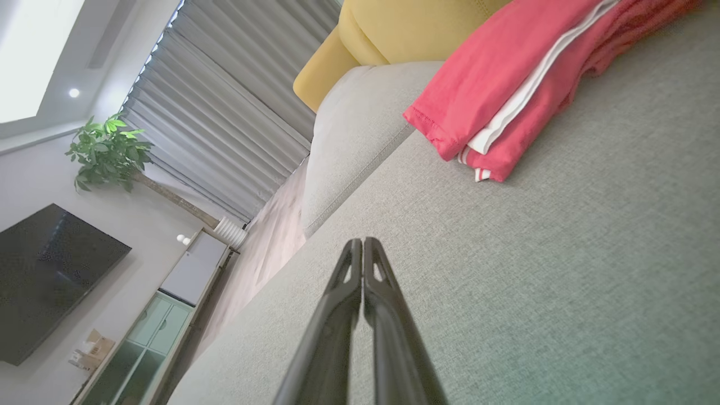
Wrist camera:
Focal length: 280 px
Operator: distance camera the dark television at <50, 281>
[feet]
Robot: 6.1ft
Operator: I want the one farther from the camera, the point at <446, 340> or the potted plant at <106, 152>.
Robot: The potted plant at <106, 152>
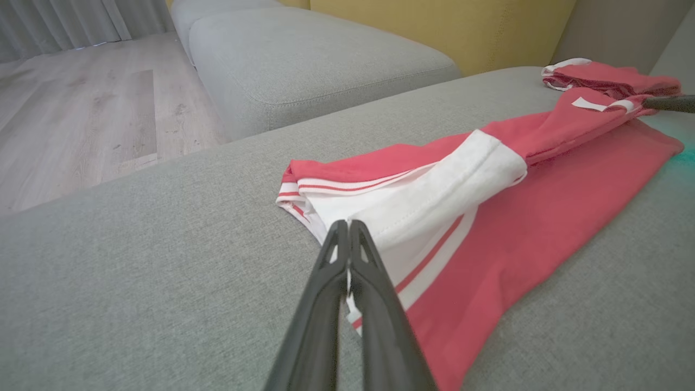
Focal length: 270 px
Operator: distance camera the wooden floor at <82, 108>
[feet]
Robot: 4.3ft
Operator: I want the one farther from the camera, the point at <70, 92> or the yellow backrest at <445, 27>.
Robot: The point at <70, 92>
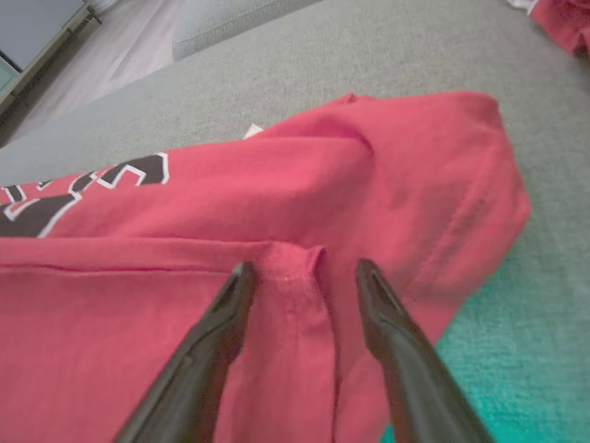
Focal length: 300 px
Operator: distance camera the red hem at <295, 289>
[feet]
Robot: 0.3ft
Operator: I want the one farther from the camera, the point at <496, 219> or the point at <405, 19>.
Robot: The point at <405, 19>
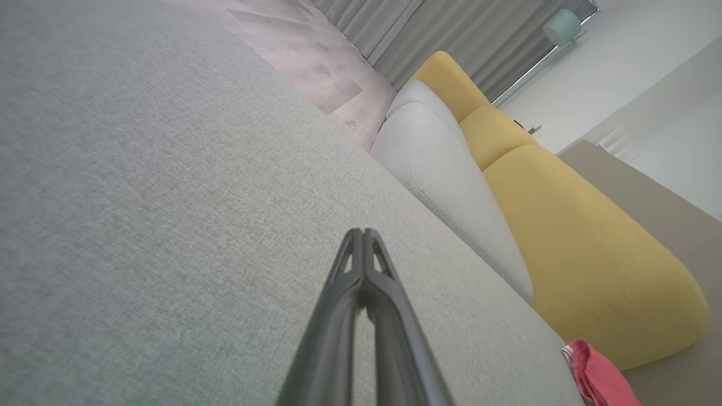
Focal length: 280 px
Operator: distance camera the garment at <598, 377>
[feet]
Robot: 1.4ft
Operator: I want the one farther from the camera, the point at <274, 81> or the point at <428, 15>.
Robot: The point at <428, 15>
